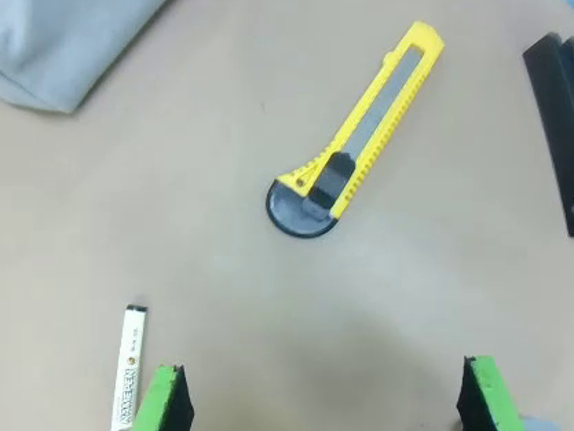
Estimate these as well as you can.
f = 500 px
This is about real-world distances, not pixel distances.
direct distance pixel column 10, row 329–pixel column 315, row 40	23.0 cm
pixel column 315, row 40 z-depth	26.9 cm
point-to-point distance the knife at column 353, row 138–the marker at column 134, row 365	16.2 cm
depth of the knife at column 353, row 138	25.6 cm
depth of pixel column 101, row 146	25.0 cm
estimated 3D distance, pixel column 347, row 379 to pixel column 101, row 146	17.7 cm
